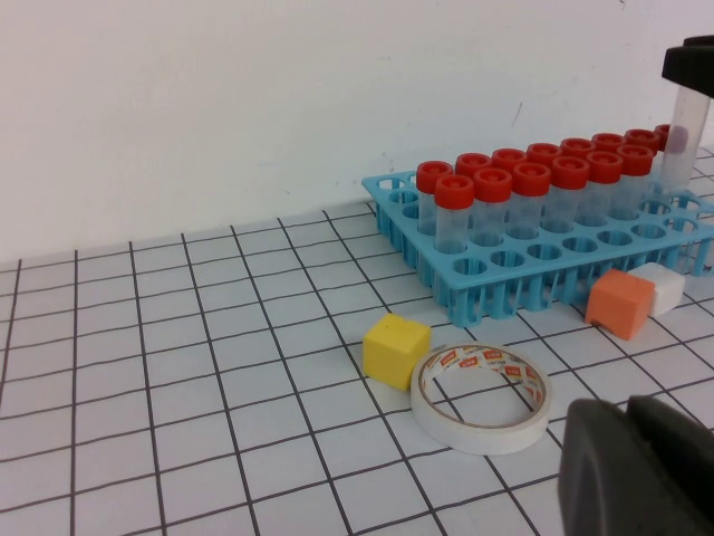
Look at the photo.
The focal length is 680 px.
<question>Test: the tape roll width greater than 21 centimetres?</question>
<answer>no</answer>
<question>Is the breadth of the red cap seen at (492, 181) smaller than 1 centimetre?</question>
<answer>no</answer>
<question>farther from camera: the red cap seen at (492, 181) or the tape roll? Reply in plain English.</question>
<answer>Farther: the red cap</answer>
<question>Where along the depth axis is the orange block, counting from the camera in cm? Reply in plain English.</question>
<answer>50.6 centimetres or so.</answer>
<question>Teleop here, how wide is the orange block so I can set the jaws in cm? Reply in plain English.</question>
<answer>That'd be about 4.5 centimetres.</answer>
